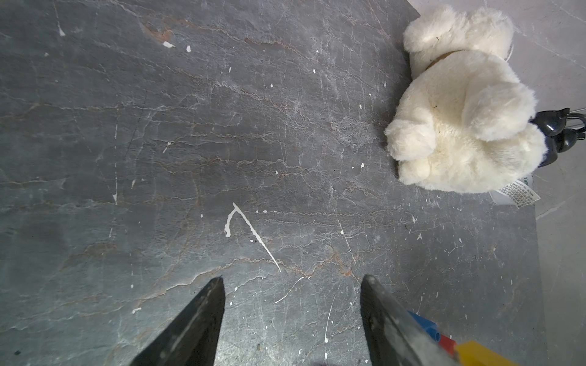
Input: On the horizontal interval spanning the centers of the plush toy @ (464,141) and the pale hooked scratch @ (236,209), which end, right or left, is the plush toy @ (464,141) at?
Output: right
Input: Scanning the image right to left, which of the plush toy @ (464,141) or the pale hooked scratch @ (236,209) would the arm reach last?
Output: the pale hooked scratch
